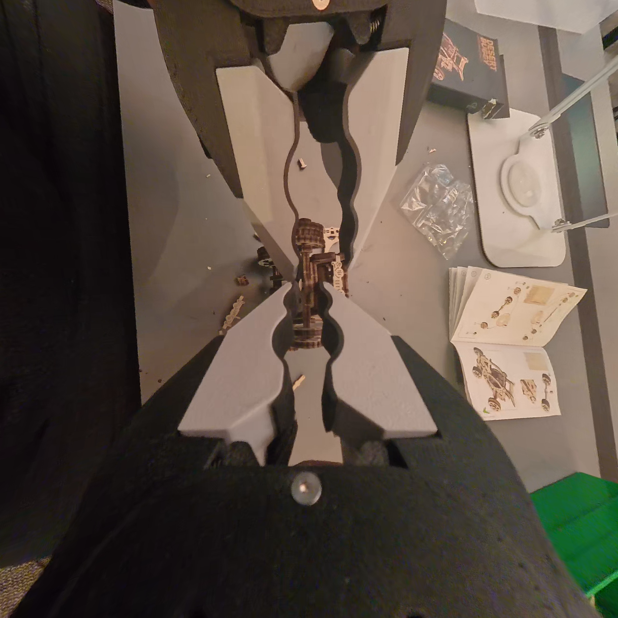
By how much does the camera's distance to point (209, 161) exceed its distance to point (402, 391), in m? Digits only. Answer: 0.158
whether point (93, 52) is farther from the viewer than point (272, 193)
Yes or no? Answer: Yes
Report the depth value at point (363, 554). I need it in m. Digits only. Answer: 0.042
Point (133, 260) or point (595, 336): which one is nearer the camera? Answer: point (133, 260)
